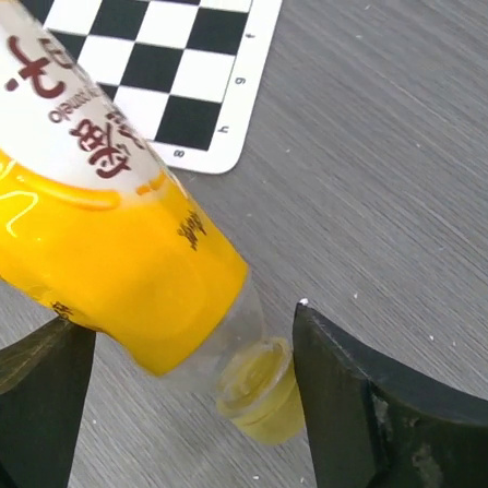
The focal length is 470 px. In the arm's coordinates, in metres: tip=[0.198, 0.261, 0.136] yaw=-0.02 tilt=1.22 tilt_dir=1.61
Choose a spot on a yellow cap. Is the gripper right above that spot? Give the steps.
Yellow cap: pixel (258, 387)
Going straight down, the gripper lands at: (191, 316)
Gap right in the picture ≈ 0.019 m
Gap up in the picture ≈ -0.022 m
Picture right, in the arm's axes = (cos(yaw), sin(yaw)) = (cos(-0.02), sin(-0.02)) = (1.000, -0.020)
Picture up, in the arm's axes = (-sin(yaw), cos(yaw)) = (0.020, 1.000)
Move = gap right × picture right + gap up × picture up = 0.019 × (1.000, -0.020) + (-0.022) × (0.020, 1.000) = (0.019, -0.022) m
Goal = tip + move = (0.198, 0.261) + (0.019, -0.022) = (0.217, 0.239) m
Distance to move = √(0.019² + (-0.022)²) = 0.029 m
Lined up (within 0.02 m)? 0.029 ≥ 0.02, so no
